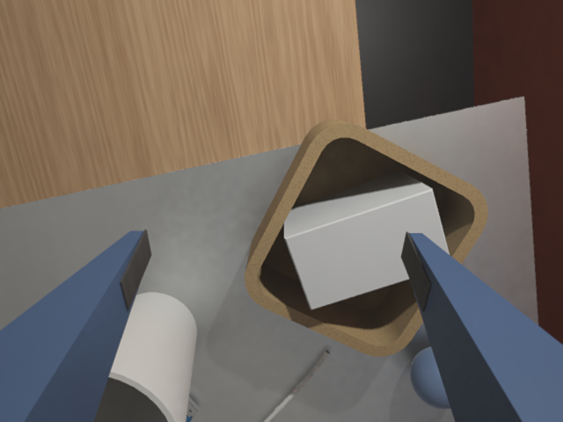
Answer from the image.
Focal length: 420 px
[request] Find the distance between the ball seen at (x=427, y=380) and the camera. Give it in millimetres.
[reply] Estimated at 268 millimetres.
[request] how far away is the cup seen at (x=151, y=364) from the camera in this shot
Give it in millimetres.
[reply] Roughly 207 millimetres from the viewpoint.
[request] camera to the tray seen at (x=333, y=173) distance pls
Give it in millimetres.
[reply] 264 millimetres.
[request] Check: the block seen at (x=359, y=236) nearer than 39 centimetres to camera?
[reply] yes
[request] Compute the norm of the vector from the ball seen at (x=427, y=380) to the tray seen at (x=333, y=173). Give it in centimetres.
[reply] Close to 14.7 centimetres.
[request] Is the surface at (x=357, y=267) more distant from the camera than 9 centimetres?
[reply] yes
